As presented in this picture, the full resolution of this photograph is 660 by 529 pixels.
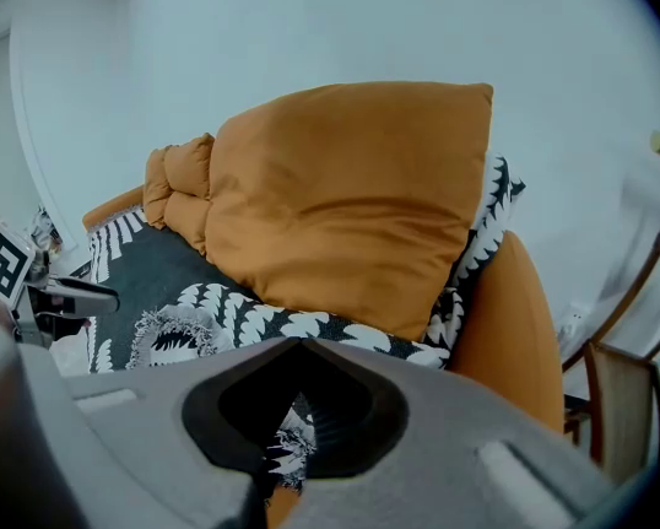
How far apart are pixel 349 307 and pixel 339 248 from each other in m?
0.064

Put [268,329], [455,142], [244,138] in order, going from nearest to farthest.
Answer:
[455,142] → [268,329] → [244,138]

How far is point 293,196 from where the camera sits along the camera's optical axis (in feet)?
0.735

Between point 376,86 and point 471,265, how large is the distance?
256 millimetres

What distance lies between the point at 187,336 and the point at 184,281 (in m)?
0.181

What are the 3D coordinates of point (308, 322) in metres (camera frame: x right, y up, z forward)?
(-0.022, -0.062, 0.197)

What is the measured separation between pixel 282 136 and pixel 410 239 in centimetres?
19.7

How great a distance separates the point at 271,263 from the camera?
0.816 feet

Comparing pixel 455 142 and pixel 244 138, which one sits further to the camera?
pixel 244 138

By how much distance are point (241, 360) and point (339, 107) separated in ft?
0.805

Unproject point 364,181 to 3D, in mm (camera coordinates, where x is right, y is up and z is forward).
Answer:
(36, 82, 175)

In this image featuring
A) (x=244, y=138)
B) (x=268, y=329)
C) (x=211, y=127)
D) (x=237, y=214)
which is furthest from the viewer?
(x=211, y=127)

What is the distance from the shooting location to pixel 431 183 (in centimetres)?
15.4

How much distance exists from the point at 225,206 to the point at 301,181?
203 mm

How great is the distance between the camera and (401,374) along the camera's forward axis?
0.073 metres

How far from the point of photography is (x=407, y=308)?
17.9 centimetres

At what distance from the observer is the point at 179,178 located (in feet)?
1.428

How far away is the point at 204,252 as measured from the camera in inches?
17.70

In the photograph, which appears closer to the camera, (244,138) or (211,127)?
(244,138)

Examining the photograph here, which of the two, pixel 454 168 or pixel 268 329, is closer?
pixel 454 168

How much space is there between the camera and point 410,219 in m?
0.169

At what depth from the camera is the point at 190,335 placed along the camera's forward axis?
0.798ft

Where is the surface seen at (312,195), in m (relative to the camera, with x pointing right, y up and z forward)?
(-0.020, 0.081, 0.208)
